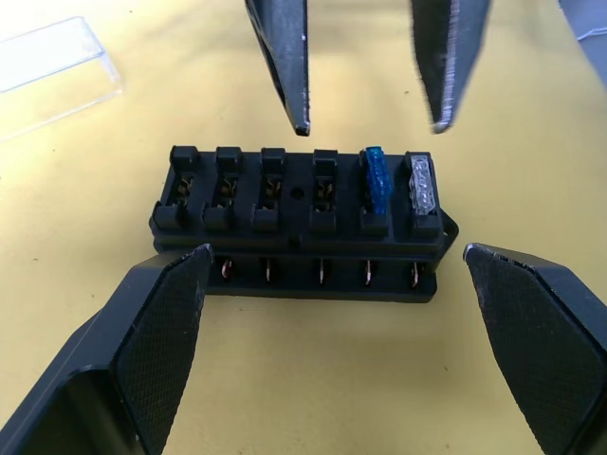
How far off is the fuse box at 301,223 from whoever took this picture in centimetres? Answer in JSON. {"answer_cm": 11.4}
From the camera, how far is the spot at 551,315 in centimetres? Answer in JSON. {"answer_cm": 6.7}
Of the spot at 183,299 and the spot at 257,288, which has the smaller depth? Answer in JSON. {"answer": "spot at 183,299"}
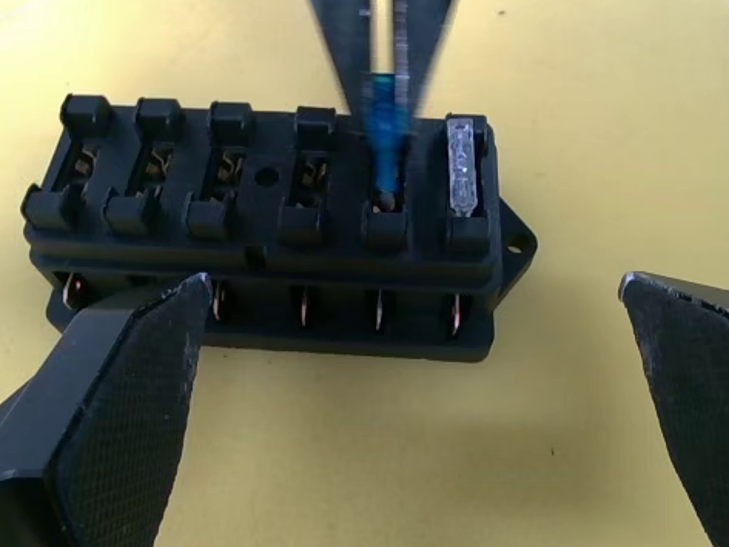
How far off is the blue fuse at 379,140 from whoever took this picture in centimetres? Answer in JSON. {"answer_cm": 10.5}
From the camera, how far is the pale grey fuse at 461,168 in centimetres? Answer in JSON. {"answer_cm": 10.7}
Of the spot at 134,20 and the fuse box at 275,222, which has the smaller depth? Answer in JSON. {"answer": "fuse box at 275,222"}
